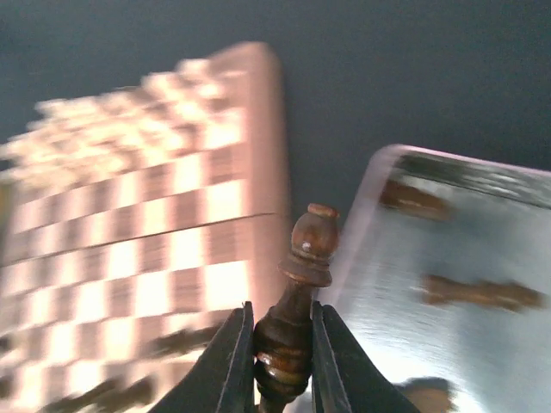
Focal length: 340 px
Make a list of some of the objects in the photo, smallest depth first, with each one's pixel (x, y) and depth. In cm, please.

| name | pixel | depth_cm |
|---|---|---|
| clear plastic tray | [498, 230] | 18.5 |
| wooden chessboard | [95, 271] | 26.9 |

